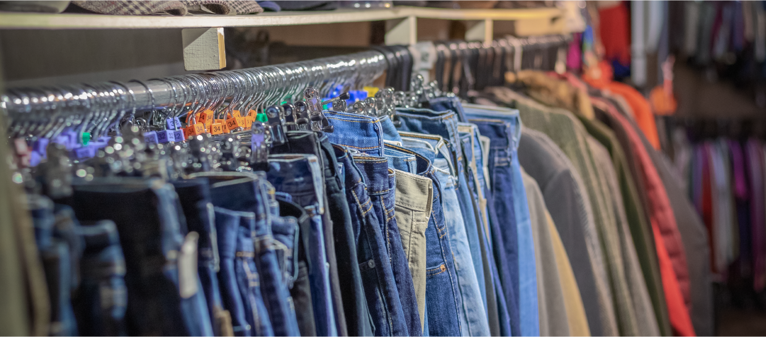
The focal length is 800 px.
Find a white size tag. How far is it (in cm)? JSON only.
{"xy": [188, 266], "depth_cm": 127.6}
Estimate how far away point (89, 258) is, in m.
1.26
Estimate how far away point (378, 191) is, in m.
1.64
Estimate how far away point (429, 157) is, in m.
1.84
